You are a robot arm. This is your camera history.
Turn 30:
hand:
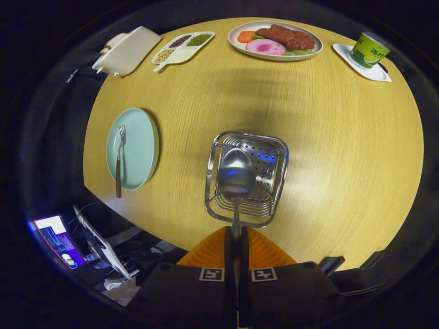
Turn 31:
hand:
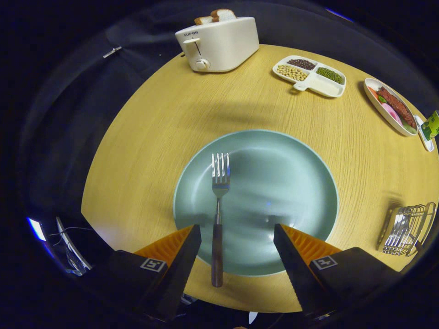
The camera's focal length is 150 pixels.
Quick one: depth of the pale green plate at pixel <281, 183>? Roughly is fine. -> Approx. 17 cm.
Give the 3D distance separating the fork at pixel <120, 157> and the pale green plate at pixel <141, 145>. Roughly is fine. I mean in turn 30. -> Approx. 9 cm.
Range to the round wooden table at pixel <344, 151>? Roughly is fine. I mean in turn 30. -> Approx. 18 cm.
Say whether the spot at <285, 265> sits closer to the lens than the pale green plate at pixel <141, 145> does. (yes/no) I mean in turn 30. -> Yes.
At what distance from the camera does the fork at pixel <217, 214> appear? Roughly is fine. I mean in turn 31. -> Approx. 18 cm.
